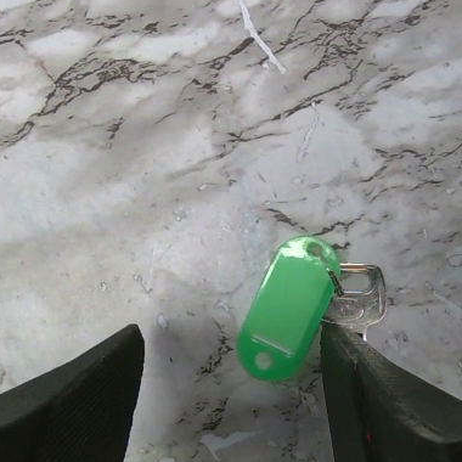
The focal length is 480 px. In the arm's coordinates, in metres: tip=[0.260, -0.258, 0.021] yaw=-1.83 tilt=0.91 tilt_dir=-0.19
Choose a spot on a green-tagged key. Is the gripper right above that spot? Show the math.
Green-tagged key: at (300, 285)
Where the gripper would land: (233, 334)
Gap right in the image: about 0.022 m
Gap up in the image: about 0.016 m
Image right, in the arm's axes = (cos(yaw), sin(yaw)) = (cos(-1.83), sin(-1.83)) = (-0.256, -0.967)
Image up, in the arm's axes = (-sin(yaw), cos(yaw)) = (0.967, -0.256)
Move = gap right * image right + gap up * image up = 0.022 * (-0.256, -0.967) + 0.016 * (0.967, -0.256) = (0.010, -0.025) m
Target = tip + move = (0.260, -0.258) + (0.010, -0.025) = (0.270, -0.283) m
Distance to move = sqrt(0.010^2 + (-0.025)^2) = 0.027 m
Lined up (within 0.02 m)? 0.027 >= 0.02, so no
